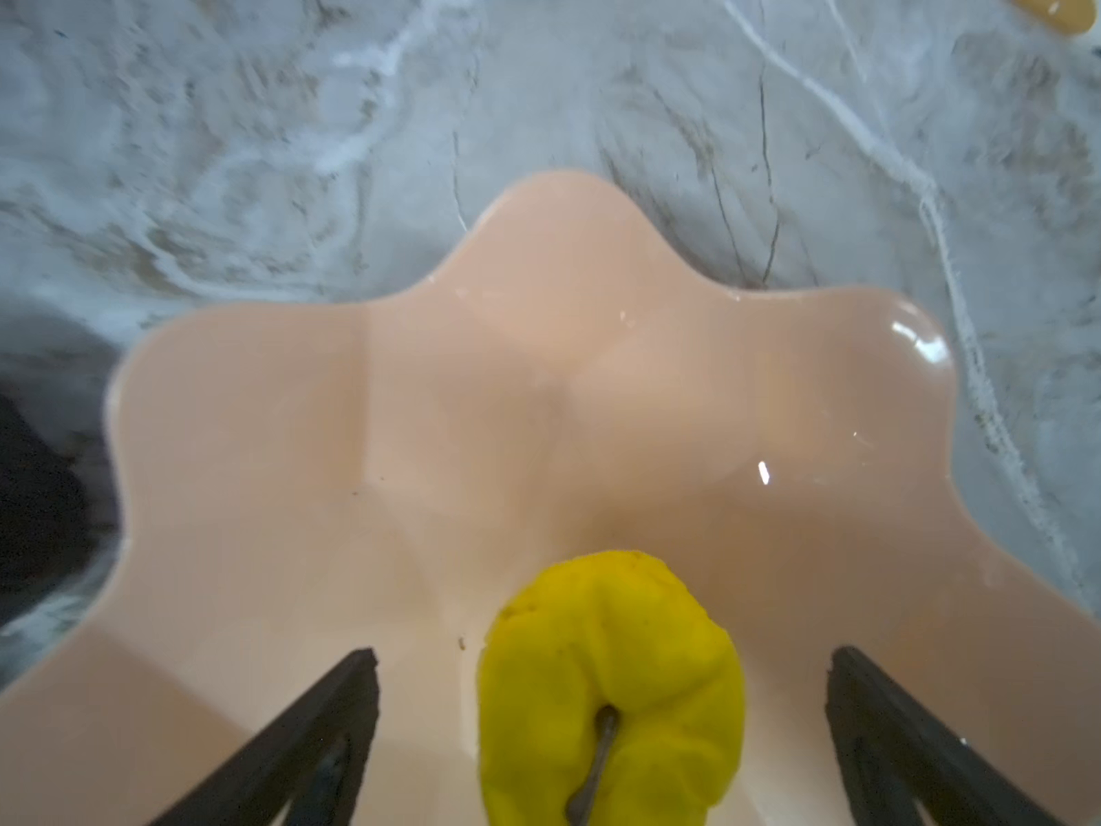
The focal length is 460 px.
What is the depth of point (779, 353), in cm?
12.5
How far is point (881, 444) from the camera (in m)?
0.126
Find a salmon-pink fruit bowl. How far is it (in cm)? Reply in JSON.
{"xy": [364, 460], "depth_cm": 13.0}
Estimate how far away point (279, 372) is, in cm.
11.1
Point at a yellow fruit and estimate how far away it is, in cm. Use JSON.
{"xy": [603, 634], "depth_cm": 9.6}
